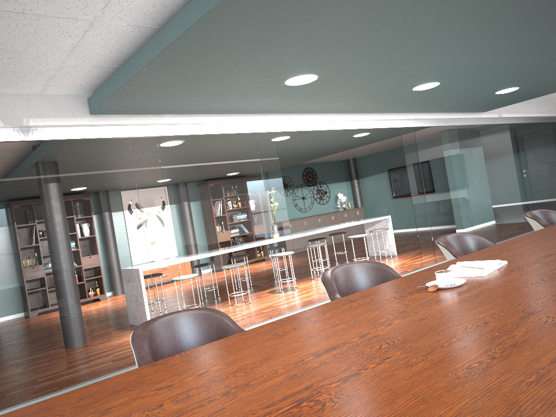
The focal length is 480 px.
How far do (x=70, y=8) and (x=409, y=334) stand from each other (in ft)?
6.85

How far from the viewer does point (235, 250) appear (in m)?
4.39

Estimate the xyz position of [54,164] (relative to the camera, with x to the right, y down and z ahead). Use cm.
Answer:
(-164, -32, 353)

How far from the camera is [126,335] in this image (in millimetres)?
3716

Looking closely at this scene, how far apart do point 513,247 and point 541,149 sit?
691cm

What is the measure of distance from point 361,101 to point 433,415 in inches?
168

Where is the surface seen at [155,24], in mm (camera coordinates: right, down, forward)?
(-659, -992, 2591)

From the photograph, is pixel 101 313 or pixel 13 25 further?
pixel 101 313

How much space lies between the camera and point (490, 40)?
3389mm

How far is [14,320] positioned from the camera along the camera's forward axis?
3.27 m

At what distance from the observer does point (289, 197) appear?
12.4 metres

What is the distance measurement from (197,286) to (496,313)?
3078 millimetres

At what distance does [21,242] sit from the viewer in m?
3.34

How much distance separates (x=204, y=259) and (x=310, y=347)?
2.96 meters

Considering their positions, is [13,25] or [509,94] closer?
[13,25]

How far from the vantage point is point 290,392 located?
1.02 metres

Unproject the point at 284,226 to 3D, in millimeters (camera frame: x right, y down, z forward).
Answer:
(67, 175, 4785)

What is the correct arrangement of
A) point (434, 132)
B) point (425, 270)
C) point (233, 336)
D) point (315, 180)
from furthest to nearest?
point (315, 180) > point (434, 132) > point (425, 270) > point (233, 336)

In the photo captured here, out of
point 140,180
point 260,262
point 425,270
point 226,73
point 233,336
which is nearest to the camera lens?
point 233,336

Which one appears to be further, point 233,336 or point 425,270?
point 425,270

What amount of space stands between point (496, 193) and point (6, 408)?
6.77 meters

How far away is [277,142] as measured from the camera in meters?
6.68

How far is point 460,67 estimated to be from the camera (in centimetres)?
403
